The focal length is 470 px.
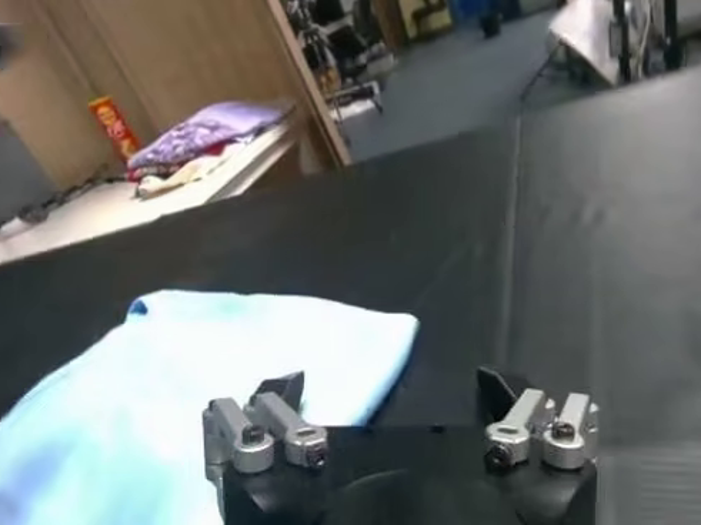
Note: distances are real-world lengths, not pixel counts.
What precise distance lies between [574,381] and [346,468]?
0.416 feet

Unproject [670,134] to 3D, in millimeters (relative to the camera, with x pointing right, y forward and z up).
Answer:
(251, 357, 100)

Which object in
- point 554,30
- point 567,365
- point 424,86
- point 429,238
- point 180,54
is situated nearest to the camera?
point 567,365

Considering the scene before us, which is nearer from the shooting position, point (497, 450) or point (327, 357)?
point (497, 450)

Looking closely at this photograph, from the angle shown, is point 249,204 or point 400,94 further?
point 400,94

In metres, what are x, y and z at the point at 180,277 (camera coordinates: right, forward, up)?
(-0.187, 0.526, -0.017)

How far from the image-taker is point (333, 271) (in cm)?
39.6

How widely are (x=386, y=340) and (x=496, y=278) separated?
87 mm

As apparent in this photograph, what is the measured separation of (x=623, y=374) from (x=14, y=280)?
93.8 cm

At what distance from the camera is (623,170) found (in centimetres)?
34.3

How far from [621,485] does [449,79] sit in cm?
461.5

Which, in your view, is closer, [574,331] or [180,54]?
[574,331]

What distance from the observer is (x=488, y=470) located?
0.14 meters

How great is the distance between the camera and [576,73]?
3.01 metres

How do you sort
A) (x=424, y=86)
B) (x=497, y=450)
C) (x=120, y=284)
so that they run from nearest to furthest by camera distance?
1. (x=497, y=450)
2. (x=120, y=284)
3. (x=424, y=86)

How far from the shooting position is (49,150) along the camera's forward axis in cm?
184.0

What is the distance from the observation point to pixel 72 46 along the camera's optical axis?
1.77 meters

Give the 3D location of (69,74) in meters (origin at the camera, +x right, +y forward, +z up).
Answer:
(-1.071, 1.834, 0.715)

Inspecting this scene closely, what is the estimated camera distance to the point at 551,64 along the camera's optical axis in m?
3.37

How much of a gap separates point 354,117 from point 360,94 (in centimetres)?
53.1

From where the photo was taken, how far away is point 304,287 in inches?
15.52

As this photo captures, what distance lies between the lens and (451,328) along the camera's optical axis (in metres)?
0.28

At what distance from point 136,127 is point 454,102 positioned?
2686 mm
